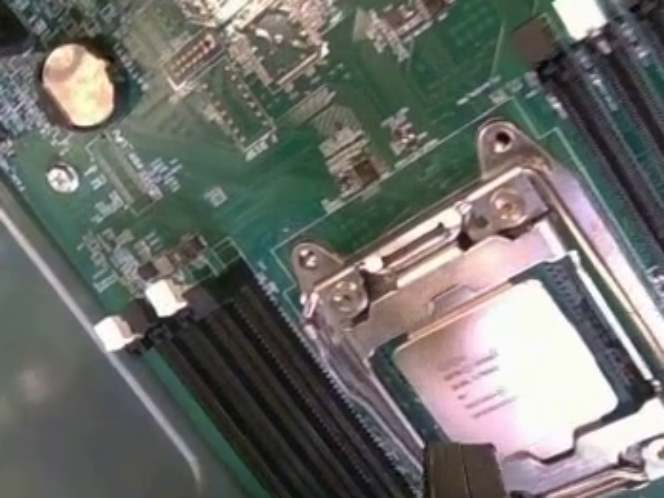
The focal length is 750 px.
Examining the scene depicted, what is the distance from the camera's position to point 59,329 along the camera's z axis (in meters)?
0.203

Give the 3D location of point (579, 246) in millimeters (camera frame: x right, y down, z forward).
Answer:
(54, -1, 159)

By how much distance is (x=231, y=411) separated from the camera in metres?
0.208

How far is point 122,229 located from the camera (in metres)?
0.203

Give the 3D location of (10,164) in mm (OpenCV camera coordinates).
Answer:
(-86, -23, 208)

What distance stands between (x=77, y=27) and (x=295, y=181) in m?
0.065

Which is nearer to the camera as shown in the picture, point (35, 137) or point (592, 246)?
point (592, 246)

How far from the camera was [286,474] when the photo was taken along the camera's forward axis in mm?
211

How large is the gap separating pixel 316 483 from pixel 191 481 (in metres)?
0.035

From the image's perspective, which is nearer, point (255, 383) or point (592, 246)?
point (592, 246)

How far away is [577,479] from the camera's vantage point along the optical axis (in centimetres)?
17.7

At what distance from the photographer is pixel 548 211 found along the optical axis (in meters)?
0.157

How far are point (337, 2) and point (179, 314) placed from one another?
83mm

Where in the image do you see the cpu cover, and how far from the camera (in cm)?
(436,268), 17.0 cm

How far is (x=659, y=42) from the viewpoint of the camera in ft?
0.457

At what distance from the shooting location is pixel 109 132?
193mm

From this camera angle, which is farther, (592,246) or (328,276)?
(328,276)

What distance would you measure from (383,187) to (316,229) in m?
0.021
